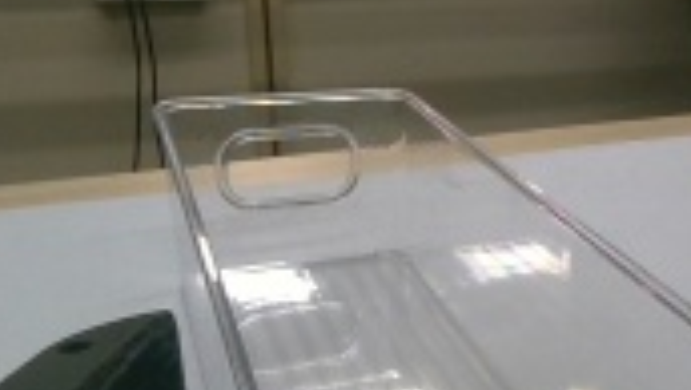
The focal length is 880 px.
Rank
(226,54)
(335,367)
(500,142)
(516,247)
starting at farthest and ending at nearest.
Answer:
(226,54)
(500,142)
(335,367)
(516,247)

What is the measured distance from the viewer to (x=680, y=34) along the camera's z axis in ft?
6.489

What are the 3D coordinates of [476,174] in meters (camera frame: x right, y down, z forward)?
(0.044, -0.007, 0.290)

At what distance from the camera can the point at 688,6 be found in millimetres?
1959

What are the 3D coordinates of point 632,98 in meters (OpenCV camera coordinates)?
(0.671, -0.229, 1.989)

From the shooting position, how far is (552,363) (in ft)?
0.820

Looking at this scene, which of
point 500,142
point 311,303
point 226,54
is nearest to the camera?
point 311,303

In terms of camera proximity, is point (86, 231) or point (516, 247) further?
point (86, 231)

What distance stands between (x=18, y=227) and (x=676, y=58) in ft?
6.052

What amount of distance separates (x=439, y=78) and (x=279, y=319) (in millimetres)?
1492

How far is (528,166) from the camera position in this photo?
501 mm

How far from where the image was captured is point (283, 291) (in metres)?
0.360

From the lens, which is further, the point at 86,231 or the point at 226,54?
the point at 226,54

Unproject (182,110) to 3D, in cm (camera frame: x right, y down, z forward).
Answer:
(-5.7, -3.0, 34.0)

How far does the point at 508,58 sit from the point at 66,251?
152.4 centimetres

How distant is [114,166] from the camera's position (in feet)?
5.200

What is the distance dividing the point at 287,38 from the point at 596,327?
57.96 inches

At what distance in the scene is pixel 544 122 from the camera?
1.919 metres

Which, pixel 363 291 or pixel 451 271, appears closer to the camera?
pixel 451 271

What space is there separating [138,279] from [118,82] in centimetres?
120.9

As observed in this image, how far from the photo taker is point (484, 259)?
29.2 cm

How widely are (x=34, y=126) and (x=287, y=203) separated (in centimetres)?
124.1

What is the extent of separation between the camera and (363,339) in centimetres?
32.2
